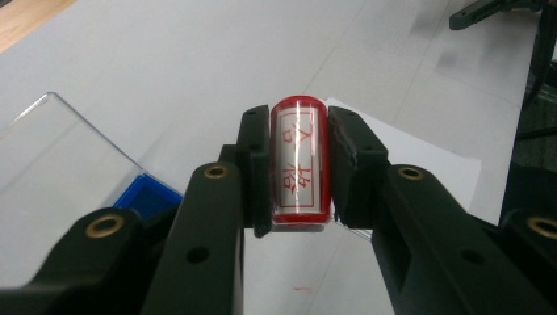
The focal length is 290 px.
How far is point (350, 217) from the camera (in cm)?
9.0
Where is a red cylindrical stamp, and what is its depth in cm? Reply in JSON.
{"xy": [300, 175], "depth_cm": 10.0}
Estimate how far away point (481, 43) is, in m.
0.330
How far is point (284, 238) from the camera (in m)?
0.221
